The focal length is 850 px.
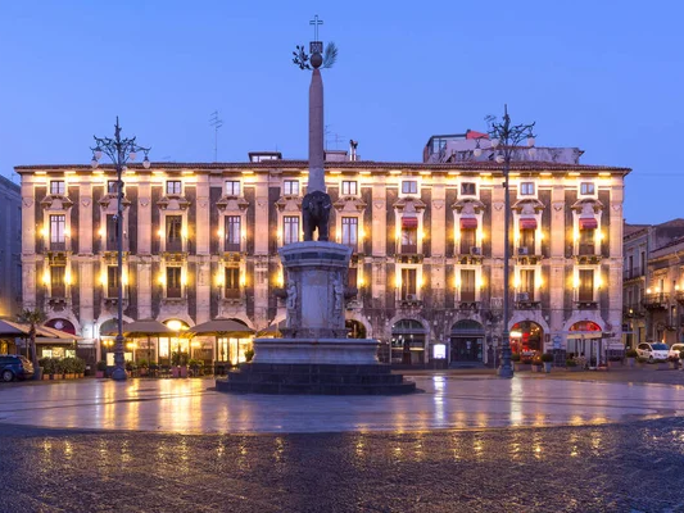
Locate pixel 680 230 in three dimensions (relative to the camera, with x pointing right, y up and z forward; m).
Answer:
(31.05, 2.41, 78.40)

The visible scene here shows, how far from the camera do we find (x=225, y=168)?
5754 centimetres

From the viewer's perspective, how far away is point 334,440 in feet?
42.7

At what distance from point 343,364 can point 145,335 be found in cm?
2530

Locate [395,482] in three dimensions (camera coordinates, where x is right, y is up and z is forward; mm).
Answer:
(590, -2483, 9311)

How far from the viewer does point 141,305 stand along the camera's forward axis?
186ft

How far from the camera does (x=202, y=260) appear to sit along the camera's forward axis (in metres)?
57.2

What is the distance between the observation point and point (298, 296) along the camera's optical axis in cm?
2627

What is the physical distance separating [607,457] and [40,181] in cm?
5231

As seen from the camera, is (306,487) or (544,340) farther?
(544,340)

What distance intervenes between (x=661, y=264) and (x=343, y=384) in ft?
192

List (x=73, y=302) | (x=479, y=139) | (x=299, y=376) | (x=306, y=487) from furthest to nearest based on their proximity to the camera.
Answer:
(x=479, y=139) > (x=73, y=302) > (x=299, y=376) > (x=306, y=487)

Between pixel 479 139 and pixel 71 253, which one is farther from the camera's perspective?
pixel 479 139

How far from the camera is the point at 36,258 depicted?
186ft

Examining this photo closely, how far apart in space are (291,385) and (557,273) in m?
38.9

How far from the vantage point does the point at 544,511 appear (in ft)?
26.1

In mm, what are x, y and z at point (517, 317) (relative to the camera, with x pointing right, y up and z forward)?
(12058, -4182, 58447)

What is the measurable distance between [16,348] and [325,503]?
2092 inches

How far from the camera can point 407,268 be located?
58.0 m

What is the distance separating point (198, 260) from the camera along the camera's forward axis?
57188 mm

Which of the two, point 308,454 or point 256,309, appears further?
point 256,309

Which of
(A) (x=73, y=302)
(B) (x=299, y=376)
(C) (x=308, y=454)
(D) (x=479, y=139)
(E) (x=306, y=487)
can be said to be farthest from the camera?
(D) (x=479, y=139)

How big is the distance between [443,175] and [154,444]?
4795cm
